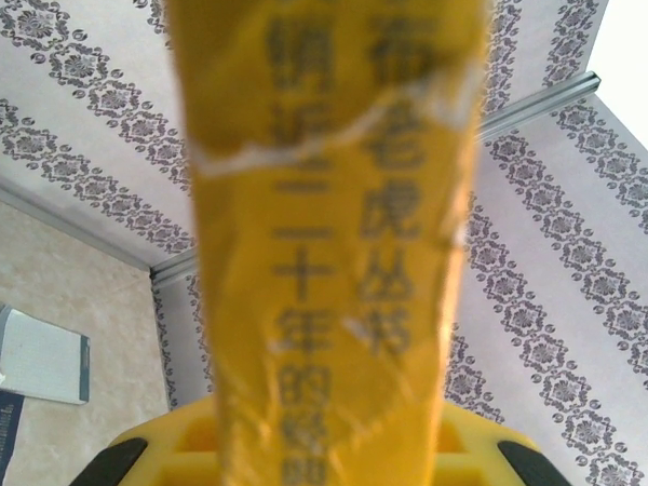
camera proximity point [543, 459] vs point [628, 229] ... point [543, 459]
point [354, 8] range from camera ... 4.4 centimeters
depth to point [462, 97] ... 4.6 centimeters
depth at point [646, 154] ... 73.3 centimeters
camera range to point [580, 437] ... 61.6 centimeters
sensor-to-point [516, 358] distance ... 67.6 centimeters
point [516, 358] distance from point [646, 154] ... 42.2 centimeters
